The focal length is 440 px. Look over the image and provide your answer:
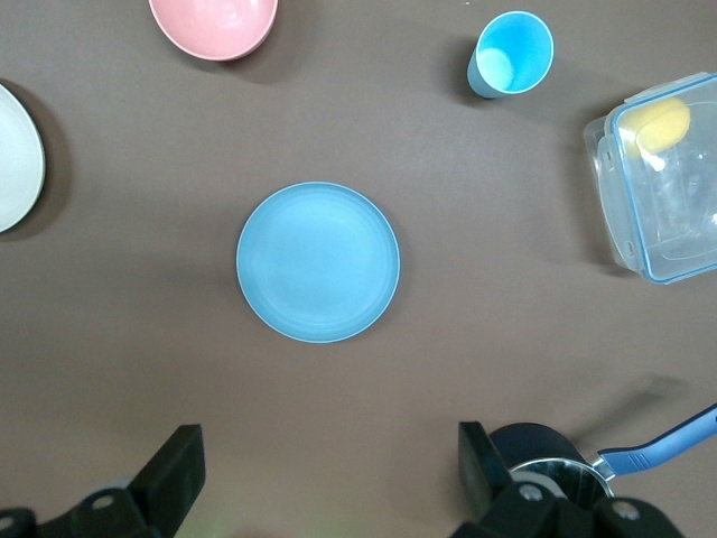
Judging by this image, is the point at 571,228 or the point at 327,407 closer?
the point at 571,228

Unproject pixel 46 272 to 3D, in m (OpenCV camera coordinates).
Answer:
(-0.406, 0.003, 0.554)

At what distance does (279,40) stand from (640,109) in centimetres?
41.0

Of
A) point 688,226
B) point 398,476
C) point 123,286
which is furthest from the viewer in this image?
point 398,476

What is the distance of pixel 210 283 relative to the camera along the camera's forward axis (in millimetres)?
559

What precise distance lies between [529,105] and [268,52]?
0.319 meters

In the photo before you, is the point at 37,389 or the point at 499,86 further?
the point at 37,389

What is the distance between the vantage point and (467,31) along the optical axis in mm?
506

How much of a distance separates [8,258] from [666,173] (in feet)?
2.636

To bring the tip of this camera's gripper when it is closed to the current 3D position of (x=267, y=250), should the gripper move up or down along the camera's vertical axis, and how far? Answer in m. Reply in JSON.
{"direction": "up", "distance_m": 0.085}

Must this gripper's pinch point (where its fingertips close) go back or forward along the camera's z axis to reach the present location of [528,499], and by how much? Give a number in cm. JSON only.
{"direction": "back", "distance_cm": 6.3}

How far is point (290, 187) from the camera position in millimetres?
526

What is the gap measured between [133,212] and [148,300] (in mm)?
115

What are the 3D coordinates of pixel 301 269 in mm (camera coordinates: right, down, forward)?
(-75, -2, 550)

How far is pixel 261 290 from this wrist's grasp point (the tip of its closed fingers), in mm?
402

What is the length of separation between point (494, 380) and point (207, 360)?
1.271ft

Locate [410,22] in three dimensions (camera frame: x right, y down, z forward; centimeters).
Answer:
(5.8, -29.0, 50.4)

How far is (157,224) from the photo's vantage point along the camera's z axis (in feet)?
1.786

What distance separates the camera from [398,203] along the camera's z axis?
543 millimetres

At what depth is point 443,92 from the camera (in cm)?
51.8

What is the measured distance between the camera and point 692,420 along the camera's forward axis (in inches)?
19.58

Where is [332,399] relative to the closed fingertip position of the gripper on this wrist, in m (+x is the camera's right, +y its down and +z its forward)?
(-0.029, 0.116, 0.427)

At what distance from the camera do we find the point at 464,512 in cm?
62.8

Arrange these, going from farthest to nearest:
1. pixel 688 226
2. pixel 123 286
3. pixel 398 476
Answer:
1. pixel 398 476
2. pixel 123 286
3. pixel 688 226

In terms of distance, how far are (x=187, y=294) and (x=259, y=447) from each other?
236 mm

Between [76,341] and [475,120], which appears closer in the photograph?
[475,120]

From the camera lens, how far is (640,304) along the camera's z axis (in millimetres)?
568
